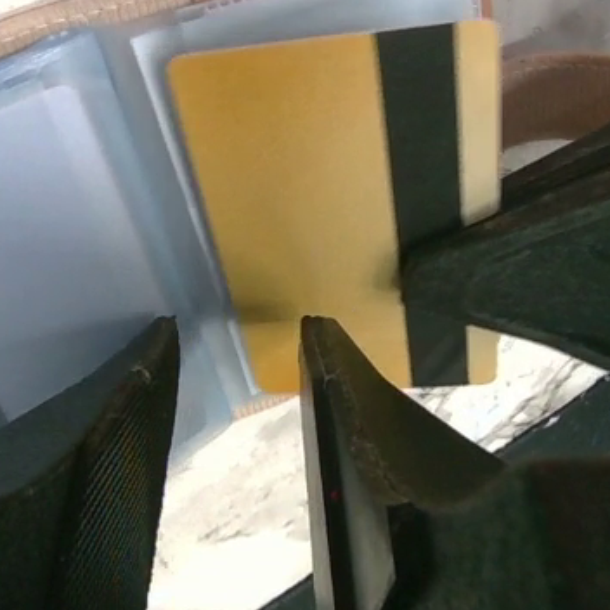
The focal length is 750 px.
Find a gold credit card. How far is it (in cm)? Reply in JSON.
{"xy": [342, 123], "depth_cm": 13.0}
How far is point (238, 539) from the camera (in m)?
0.205
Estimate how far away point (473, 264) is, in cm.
13.6
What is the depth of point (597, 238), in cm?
12.8
